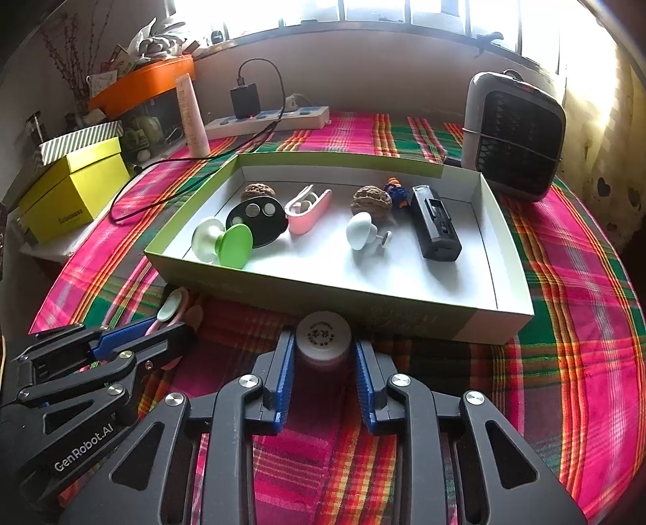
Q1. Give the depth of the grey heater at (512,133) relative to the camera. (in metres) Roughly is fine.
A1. Close to 0.16 m.

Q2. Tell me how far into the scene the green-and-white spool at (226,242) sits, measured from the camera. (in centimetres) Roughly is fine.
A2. I'd say 15 cm.

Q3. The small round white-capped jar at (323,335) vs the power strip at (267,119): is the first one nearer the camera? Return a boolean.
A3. true

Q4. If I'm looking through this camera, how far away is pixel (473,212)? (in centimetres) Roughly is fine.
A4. Its depth is about 19 cm.

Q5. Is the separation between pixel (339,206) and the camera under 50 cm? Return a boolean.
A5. true

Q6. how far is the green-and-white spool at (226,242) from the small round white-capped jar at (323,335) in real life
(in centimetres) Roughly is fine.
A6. Looks like 8 cm.

